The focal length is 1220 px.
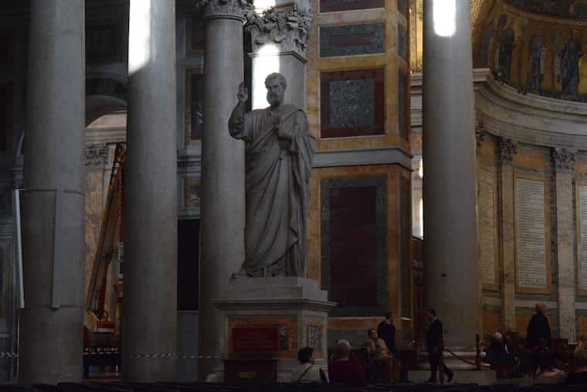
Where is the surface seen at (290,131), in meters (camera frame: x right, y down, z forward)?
(-0.04, -0.67, 12.66)

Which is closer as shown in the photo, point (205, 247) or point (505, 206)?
point (205, 247)

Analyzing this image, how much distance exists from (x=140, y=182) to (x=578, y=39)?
19978mm

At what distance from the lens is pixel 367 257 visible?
69.4ft

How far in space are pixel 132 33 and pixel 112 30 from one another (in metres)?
7.60

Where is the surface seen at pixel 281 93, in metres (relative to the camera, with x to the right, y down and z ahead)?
(-0.13, -1.08, 12.90)

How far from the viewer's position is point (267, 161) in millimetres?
12758

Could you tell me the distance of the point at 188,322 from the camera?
71.9ft

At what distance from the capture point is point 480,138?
2972 centimetres

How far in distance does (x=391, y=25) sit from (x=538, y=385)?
42.9 feet

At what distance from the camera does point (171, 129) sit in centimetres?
1600

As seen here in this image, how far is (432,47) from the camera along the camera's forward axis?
61.5 ft

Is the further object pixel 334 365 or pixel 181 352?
pixel 181 352

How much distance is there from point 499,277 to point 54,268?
63.3 ft

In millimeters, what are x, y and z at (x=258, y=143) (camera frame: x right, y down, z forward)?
(-369, -552, 12781)

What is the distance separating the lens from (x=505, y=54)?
104ft

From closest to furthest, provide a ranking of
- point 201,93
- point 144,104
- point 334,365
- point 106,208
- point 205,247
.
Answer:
1. point 334,365
2. point 144,104
3. point 205,247
4. point 201,93
5. point 106,208

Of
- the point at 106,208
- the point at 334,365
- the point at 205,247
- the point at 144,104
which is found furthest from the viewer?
the point at 106,208

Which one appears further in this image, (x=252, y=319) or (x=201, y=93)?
(x=201, y=93)

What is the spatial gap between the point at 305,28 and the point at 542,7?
1345 centimetres

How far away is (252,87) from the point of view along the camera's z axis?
2052cm

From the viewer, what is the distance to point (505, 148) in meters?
31.0

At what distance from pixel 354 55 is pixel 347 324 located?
15.7 ft
